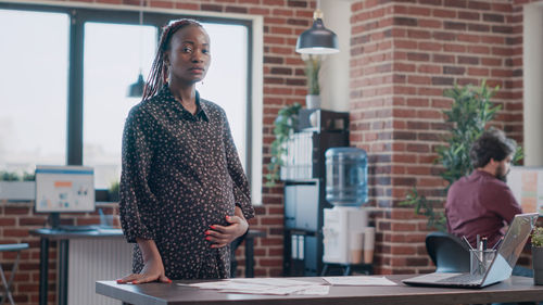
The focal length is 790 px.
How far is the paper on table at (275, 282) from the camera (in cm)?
219.5
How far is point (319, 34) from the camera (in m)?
5.02
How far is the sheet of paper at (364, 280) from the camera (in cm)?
228.7
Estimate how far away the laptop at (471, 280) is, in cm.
222.3
